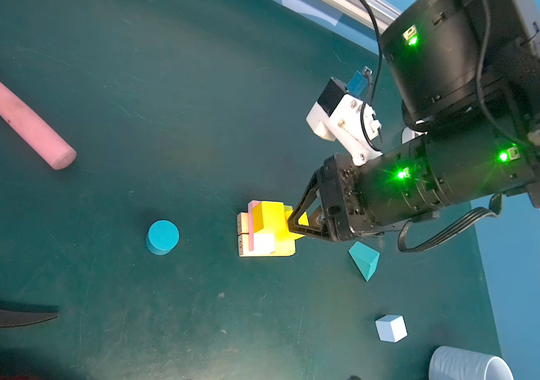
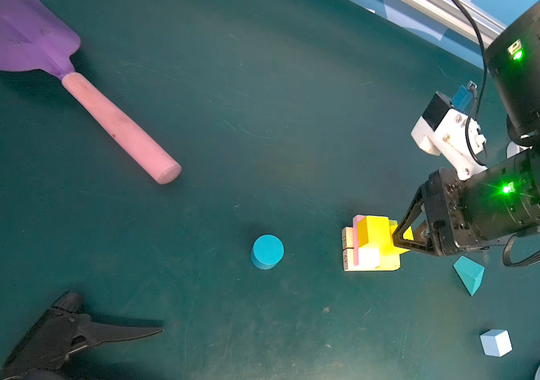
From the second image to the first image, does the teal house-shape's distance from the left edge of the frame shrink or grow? shrink
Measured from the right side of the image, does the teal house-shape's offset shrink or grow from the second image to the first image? grow
